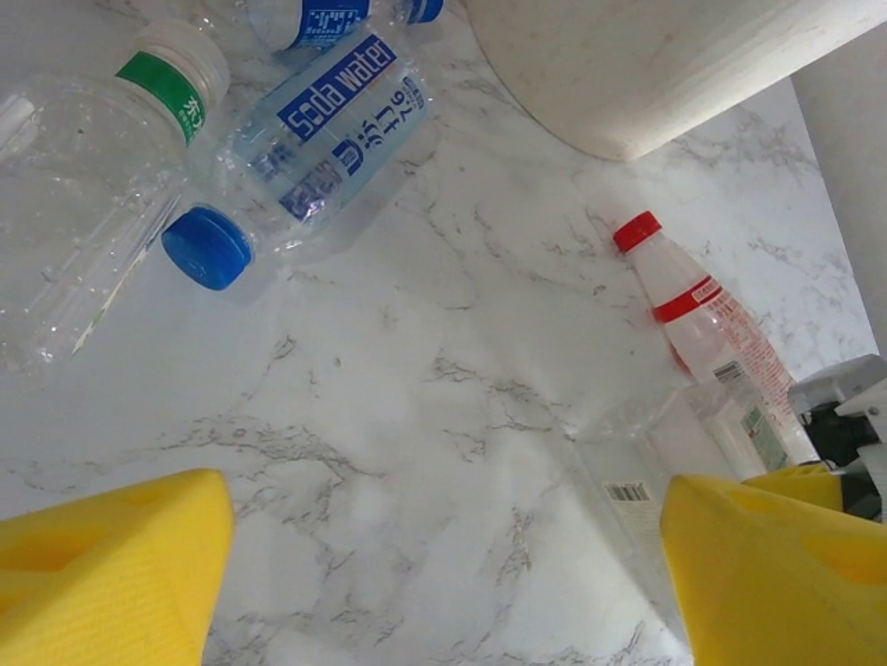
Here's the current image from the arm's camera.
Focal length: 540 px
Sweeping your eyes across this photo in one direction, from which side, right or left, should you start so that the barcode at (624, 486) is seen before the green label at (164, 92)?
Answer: right
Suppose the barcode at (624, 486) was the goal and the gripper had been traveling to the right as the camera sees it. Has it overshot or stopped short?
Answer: stopped short
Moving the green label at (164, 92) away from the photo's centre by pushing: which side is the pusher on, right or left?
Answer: right
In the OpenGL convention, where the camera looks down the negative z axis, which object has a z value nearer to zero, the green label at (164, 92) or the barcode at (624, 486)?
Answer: the green label
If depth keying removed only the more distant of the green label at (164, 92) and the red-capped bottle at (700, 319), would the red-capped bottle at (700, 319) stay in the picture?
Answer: no
